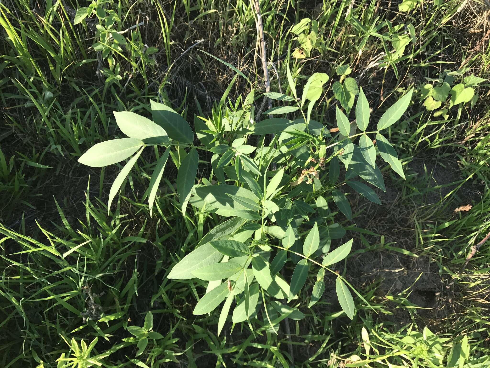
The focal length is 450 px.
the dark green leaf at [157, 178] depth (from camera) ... 63.0 centimetres.
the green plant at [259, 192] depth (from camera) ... 66.1 centimetres.
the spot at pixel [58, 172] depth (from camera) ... 94.9 centimetres.
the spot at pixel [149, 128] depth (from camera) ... 63.0 centimetres.
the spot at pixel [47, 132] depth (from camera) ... 92.8 centimetres.
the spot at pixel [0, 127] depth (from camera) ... 95.3 centimetres.
